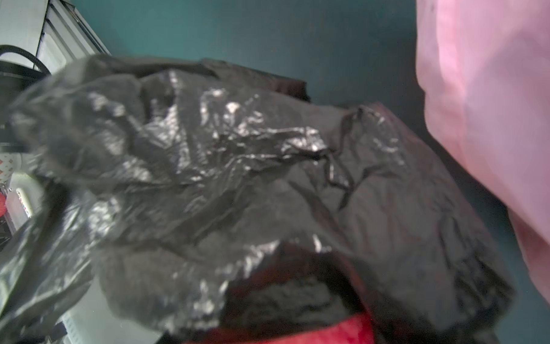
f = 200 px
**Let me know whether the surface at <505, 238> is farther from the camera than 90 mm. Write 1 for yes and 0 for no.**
1

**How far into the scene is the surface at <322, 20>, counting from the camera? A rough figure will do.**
190 mm

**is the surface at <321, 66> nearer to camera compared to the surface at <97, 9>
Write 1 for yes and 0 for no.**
1

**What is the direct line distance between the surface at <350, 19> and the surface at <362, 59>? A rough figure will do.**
36 mm

